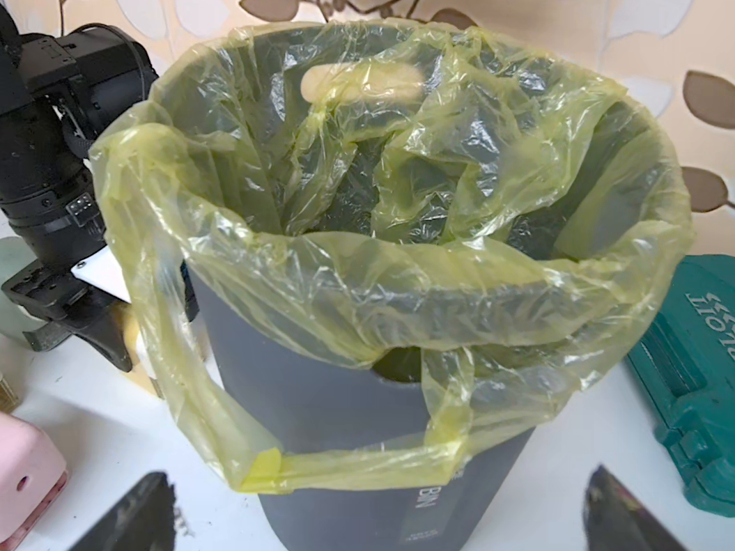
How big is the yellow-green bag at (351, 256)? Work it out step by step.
Physical span ≈ 20.6 cm
Edge pixels: (119, 265), (690, 244)
Span in the image = √((690 - 119)² + (265 - 244)²) = 571 px
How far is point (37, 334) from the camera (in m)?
0.418
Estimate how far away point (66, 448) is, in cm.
37.2
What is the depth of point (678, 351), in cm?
41.8
